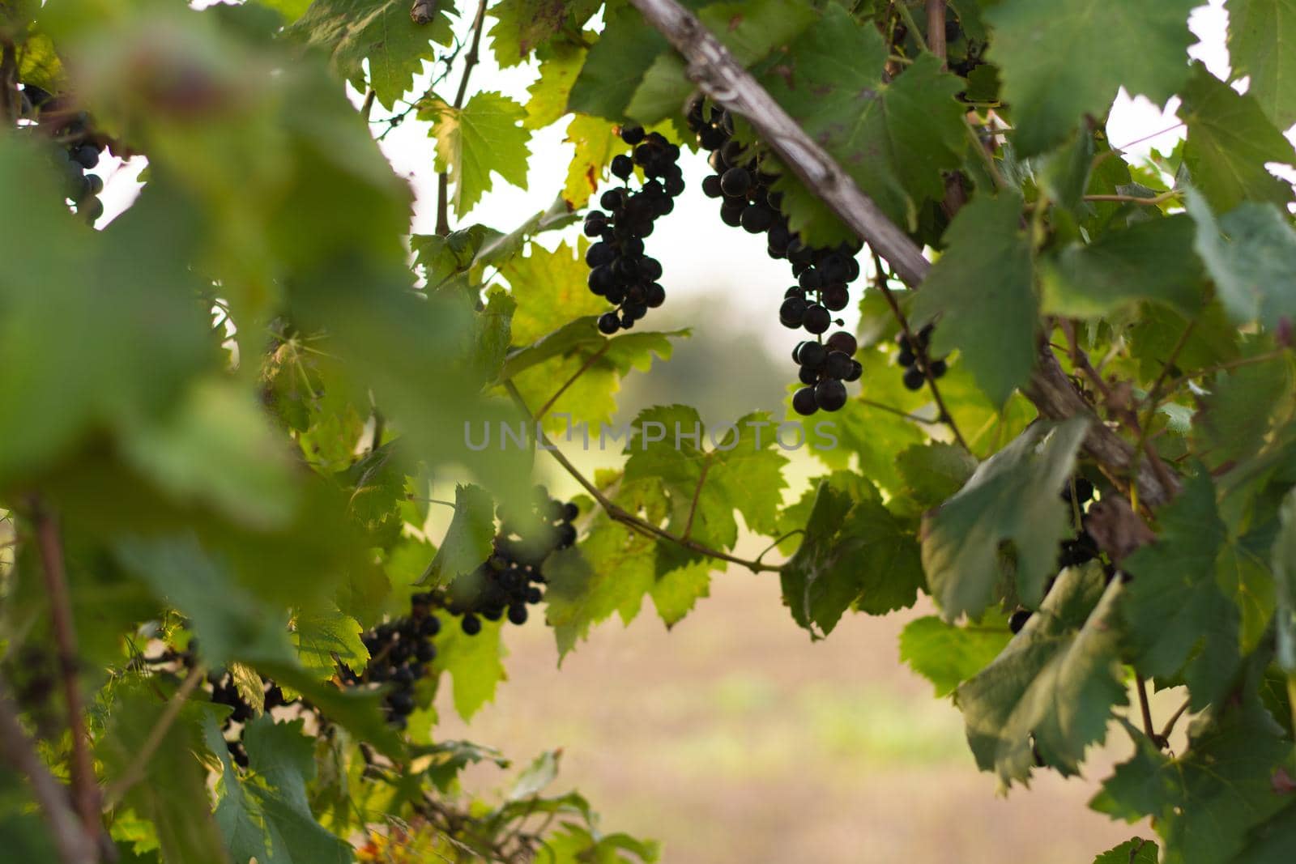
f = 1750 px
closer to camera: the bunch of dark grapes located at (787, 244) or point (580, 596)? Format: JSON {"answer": "bunch of dark grapes located at (787, 244)"}
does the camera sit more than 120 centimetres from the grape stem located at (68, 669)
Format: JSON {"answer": false}
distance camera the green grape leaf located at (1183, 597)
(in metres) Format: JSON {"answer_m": 0.752}
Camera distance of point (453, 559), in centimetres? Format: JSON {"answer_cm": 100.7}
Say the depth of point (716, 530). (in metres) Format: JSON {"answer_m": 1.225}
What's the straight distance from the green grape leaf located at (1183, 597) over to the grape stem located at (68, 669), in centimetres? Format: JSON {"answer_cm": 45.6}
